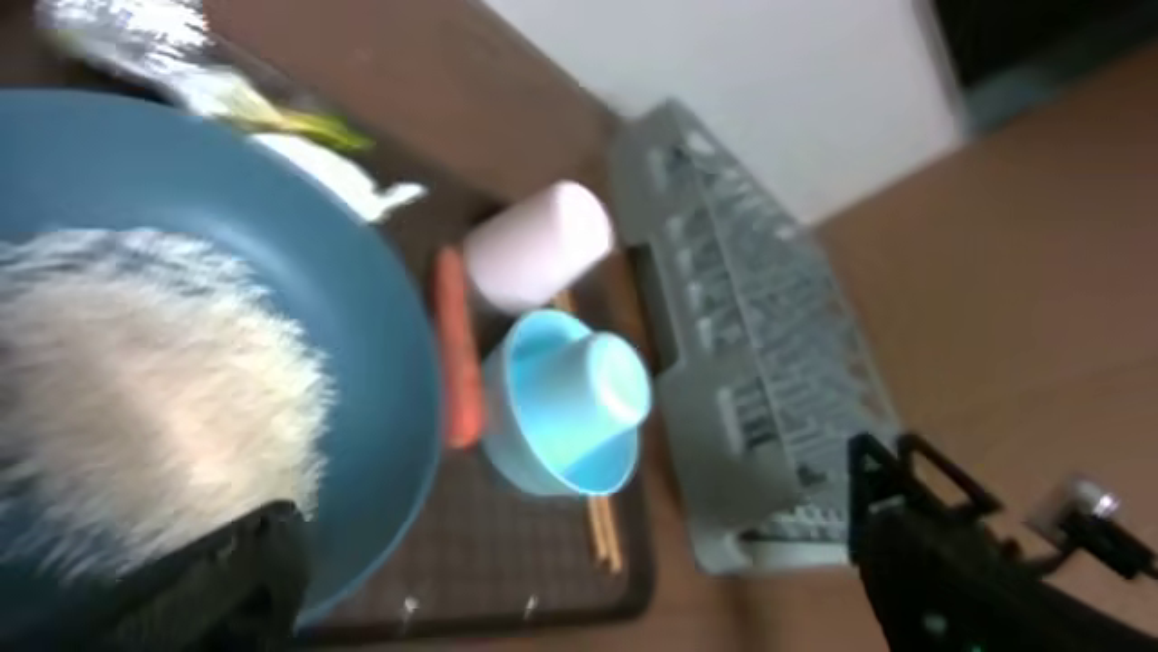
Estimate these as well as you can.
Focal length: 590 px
### in the image, relative to the dark-blue bowl at [114, 163], is the small light-blue bowl at [520, 426] left or right?
Right.

### Is the white cup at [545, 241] slimmer than 10 cm?
Yes.

### With respect to the camera, is the dark-blue bowl at [114, 163] moved farther or closer when it's brought to the white cup?
Farther.

### As the image shows it, is the dark-blue bowl at [114, 163] left or right of the white cup?
Left.

### If the robot picked up the small light-blue bowl at [520, 426], which way would it have to carry it in the image to reach the white cup, down or up?
Up.

